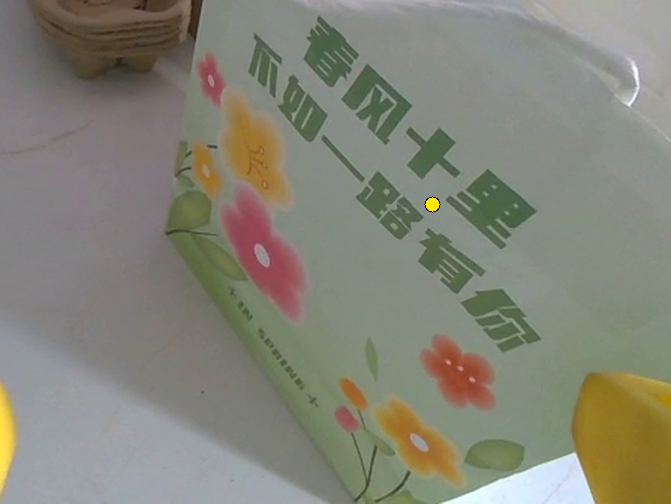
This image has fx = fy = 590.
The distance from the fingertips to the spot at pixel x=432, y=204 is 0.096 m.
